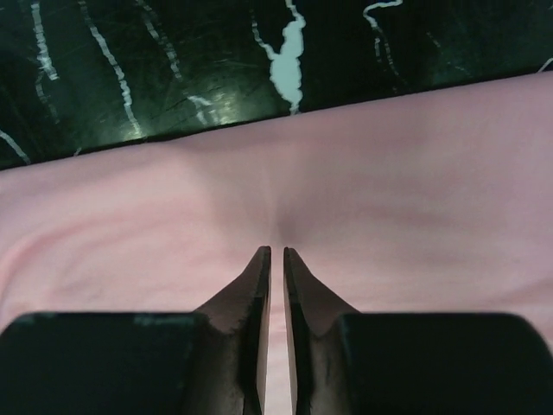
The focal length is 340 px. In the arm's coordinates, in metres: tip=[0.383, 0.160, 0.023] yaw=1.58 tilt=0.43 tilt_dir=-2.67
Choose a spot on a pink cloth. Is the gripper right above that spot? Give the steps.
Pink cloth: pixel (413, 201)
Going straight down, the gripper lands at: (280, 242)
Error right in the picture ~ 0.055 m
Error up in the picture ~ 0.026 m
Picture right, in the arm's axes = (cos(yaw), sin(yaw)) = (cos(1.58), sin(1.58)) = (-0.009, 1.000)
Picture up, in the arm's axes = (-sin(yaw), cos(yaw)) = (-1.000, -0.009)
Move = error right * picture right + error up * picture up = 0.055 * (-0.009, 1.000) + 0.026 * (-1.000, -0.009) = (-0.026, 0.055) m
Target = tip + move = (0.383, 0.160) + (-0.026, 0.055) = (0.357, 0.215) m
Distance to move = sqrt((-0.026)**2 + 0.055**2) = 0.061 m
Lined up (within 0.02 m)? 0.061 >= 0.02, so no
